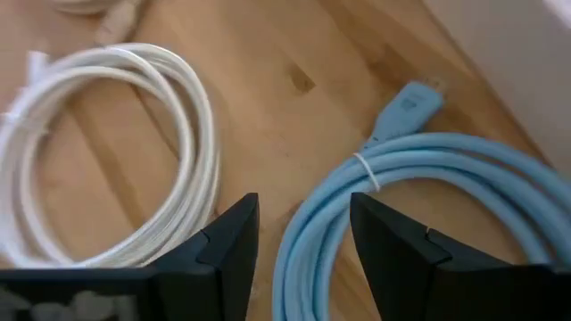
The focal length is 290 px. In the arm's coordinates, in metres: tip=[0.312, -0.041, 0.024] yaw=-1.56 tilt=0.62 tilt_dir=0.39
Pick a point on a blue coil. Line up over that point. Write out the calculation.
Blue coil: pixel (419, 193)
Where the gripper would land: (323, 212)
Offset right in the picture: about 0.047 m
Offset up in the picture: about 0.010 m
Picture right, in the arm's axes = (cos(yaw), sin(yaw)) = (cos(-1.56), sin(-1.56)) = (0.011, -1.000)
Picture up, in the arm's axes = (-sin(yaw), cos(yaw)) = (1.000, 0.011)
Move = offset right * picture right + offset up * picture up = 0.047 * (0.011, -1.000) + 0.010 * (1.000, 0.011) = (0.011, -0.047) m
Goal = tip + move = (0.312, -0.041) + (0.011, -0.047) = (0.323, -0.088) m
Distance to move = sqrt(0.011^2 + (-0.047)^2) = 0.048 m
Lined up before the move (within 0.02 m)? 0.048 >= 0.02, so no
